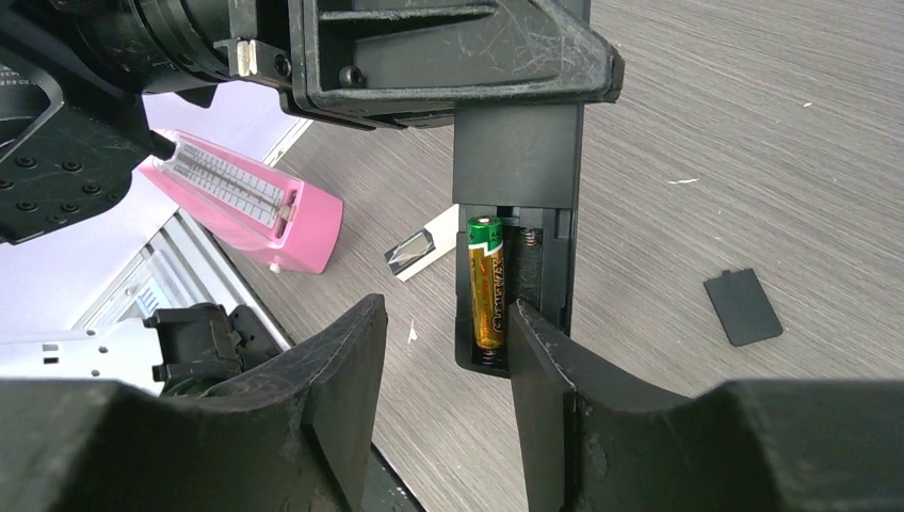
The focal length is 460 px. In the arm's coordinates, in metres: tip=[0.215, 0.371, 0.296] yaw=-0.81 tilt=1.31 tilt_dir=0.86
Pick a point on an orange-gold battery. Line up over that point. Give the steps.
Orange-gold battery: pixel (484, 226)
Spot straight below the gripper: (567, 401)
Offset right in the picture ~ 0.019 m (as if seen from straight overhead; perspective puts the point's pixel left of the landing spot)
Offset up in the picture ~ 0.017 m
Picture right, in the arm's axes = (cos(yaw), sin(yaw)) = (cos(-0.81), sin(-0.81)) = (0.689, -0.724)
Picture up, in the arm's axes = (-sin(yaw), cos(yaw)) = (0.724, 0.689)
Move = offset right * picture right + offset up * picture up = 0.019 * (0.689, -0.724) + 0.017 * (0.724, 0.689) = (0.025, -0.002) m
Target = tip + move = (0.215, 0.371) + (0.025, -0.002) = (0.240, 0.369) m
Distance to move = sqrt(0.025**2 + (-0.002)**2) = 0.025 m
Lined up before the move (within 0.02 m)? 0.025 >= 0.02, so no
